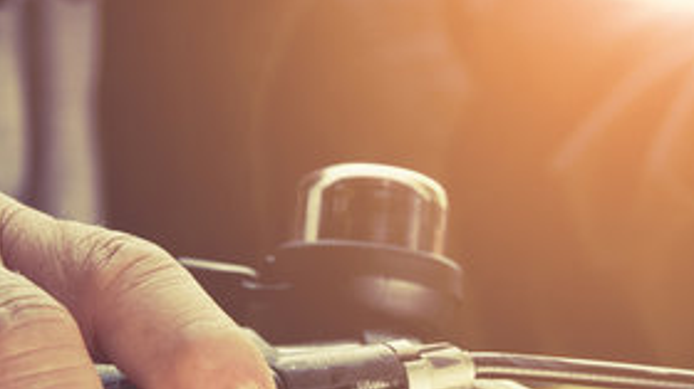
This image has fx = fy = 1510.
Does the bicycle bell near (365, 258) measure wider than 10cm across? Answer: No.
